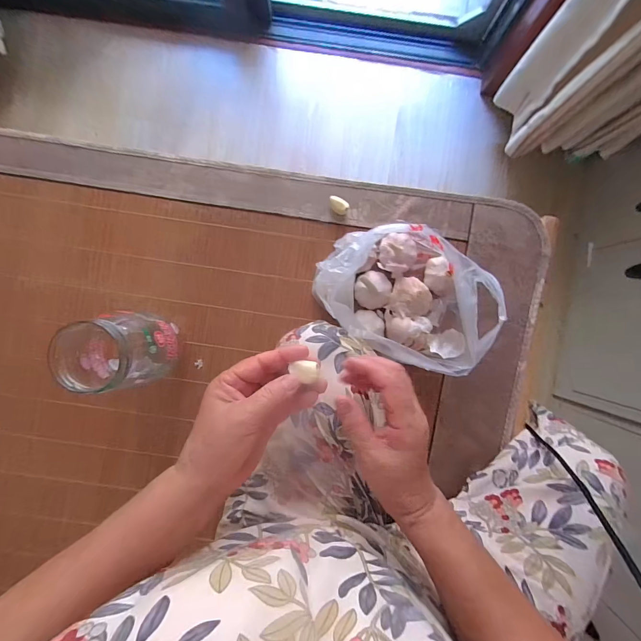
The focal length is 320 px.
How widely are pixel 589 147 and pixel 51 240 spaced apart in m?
1.225

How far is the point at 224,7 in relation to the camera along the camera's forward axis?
939 millimetres

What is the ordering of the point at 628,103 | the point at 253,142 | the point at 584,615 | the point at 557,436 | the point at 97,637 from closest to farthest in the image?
the point at 97,637 → the point at 584,615 → the point at 557,436 → the point at 628,103 → the point at 253,142

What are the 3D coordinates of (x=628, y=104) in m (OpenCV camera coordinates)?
(0.637, -0.447, 0.656)

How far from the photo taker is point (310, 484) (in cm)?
35.3

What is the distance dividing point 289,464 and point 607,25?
909mm

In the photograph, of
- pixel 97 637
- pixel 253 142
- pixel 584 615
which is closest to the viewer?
pixel 97 637

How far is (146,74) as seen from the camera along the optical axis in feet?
3.319

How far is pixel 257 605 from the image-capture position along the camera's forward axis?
199mm

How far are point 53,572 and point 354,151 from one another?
1.059 metres

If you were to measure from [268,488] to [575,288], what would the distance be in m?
1.028

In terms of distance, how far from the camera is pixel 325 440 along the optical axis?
0.354 meters

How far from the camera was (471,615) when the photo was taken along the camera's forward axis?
0.260 meters

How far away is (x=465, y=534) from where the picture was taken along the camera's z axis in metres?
0.278

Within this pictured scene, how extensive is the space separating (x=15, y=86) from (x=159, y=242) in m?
1.082

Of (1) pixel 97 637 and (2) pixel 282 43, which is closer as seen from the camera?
(1) pixel 97 637

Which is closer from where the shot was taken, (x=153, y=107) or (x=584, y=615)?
(x=584, y=615)

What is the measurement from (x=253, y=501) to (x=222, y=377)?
0.195 meters

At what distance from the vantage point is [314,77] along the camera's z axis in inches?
38.83

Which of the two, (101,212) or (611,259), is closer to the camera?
(101,212)

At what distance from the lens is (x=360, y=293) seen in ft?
1.511

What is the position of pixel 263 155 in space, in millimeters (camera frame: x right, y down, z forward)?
(-175, -504, 972)

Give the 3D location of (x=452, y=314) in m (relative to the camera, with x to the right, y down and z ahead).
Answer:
(0.186, -0.008, 0.448)
